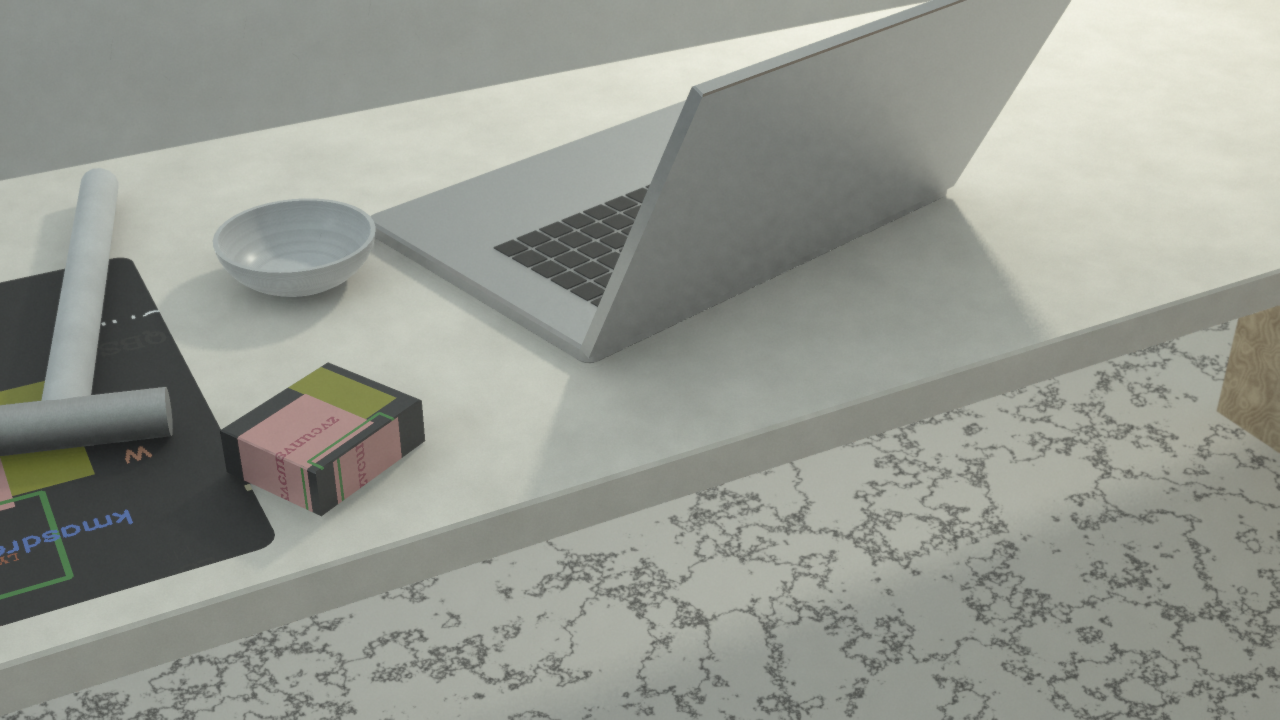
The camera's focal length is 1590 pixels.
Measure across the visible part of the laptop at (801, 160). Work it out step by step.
True size ≈ 38.5 cm
Edges: (469, 294), (1026, 71)
Size in pixels = √((1026 − 469)² + (294 − 71)²) = 600 px
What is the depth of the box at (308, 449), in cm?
81.8
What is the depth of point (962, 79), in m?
0.967
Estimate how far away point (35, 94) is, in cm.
133.2
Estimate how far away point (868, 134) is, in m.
0.936
